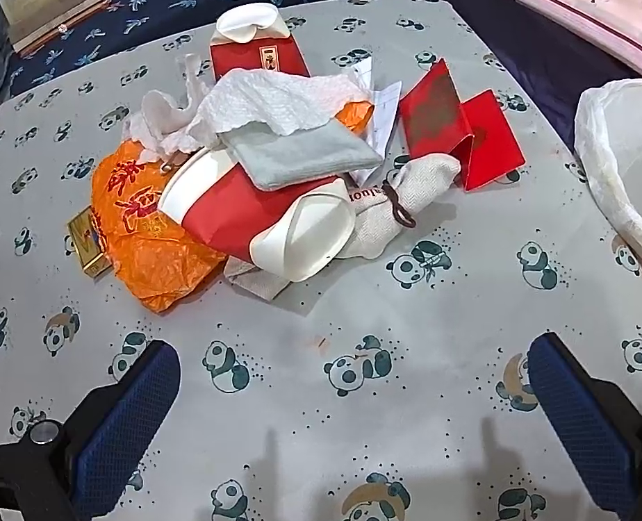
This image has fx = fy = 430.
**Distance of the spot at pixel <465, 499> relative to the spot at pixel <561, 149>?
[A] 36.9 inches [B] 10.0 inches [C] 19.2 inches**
[B] 10.0 inches

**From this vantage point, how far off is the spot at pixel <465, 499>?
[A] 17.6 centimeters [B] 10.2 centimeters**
[A] 17.6 centimeters

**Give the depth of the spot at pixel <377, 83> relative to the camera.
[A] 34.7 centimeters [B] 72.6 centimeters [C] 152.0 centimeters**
[A] 34.7 centimeters

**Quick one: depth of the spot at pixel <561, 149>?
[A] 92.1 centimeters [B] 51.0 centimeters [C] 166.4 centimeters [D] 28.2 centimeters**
[D] 28.2 centimeters

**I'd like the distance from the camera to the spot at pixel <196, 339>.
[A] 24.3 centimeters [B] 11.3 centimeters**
[A] 24.3 centimeters

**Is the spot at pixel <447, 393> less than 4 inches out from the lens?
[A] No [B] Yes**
[A] No

